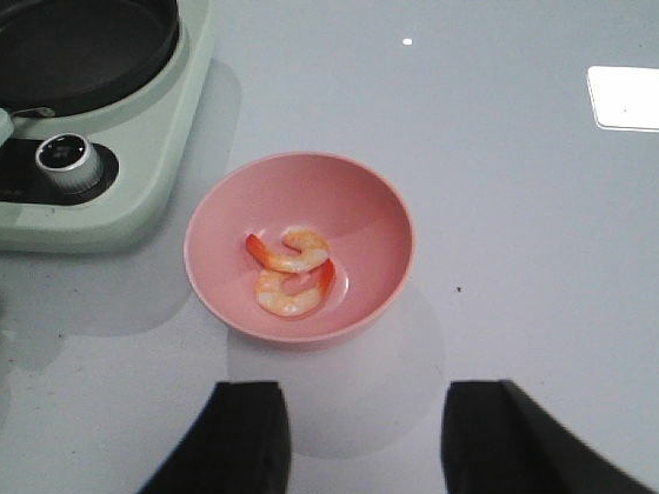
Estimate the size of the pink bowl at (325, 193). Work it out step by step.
Physical span: about 13.2 cm
Opposite edges: (194, 212), (404, 282)
Span in the image = sqrt((404 - 194)^2 + (282 - 212)^2) = 221 px
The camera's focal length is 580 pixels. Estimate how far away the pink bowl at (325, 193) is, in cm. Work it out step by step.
Depth = focal length * physical span / span in the image = 580 * 13.2 / 221 = 34.6 cm
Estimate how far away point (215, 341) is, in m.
0.369
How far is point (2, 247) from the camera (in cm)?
36.8
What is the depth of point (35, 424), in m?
0.340
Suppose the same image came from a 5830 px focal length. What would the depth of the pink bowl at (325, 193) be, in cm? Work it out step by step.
Depth = focal length * physical span / span in the image = 5830 * 13.2 / 221 = 348.2 cm
